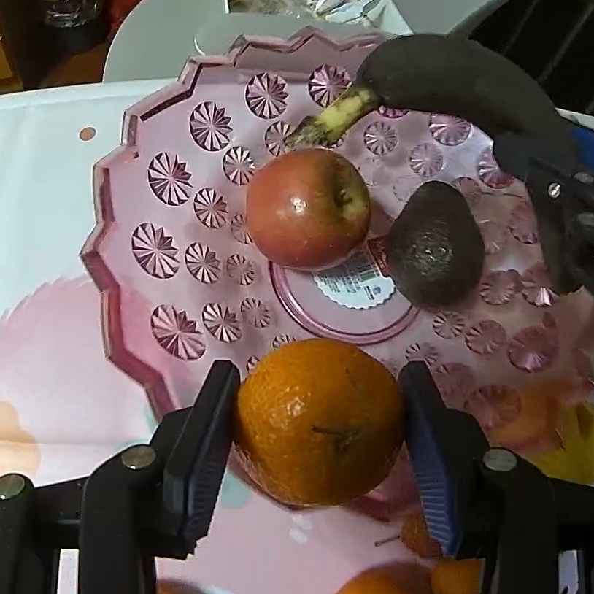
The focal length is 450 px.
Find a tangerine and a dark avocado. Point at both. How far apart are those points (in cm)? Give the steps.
Tangerine: pixel (317, 409), depth ~ 9.2 cm
Dark avocado: pixel (434, 244), depth ~ 22.4 cm
Difference in the image plane ~ 7.3 cm
Depth difference = 22.4 - 9.2 = 13.2 cm
Total distance = sqrt(difference in the image plane**2 + depth difference**2) = sqrt(7.3**2 + 13.2**2) = 15.1 cm
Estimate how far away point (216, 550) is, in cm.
18.9
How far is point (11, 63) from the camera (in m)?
0.948
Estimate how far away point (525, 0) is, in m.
0.631
